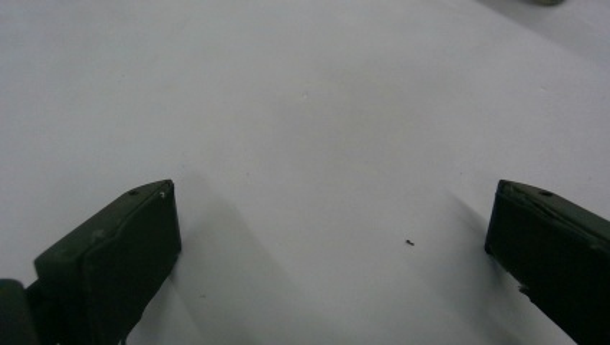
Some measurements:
point 333,88 minus point 146,189 depth: 4.7 centimetres
Distance (point 193,53, point 146,189): 7.8 centimetres
foreground pick, point 308,260 vs point 435,86: point 308,260
point 236,236 depth value: 9.7 centimetres
greater camera distance (point 197,166, point 193,53): point 193,53
straight-line distance point 308,260 to point 236,236: 2.3 centimetres
range point 333,88 to point 197,166: 5.9 centimetres
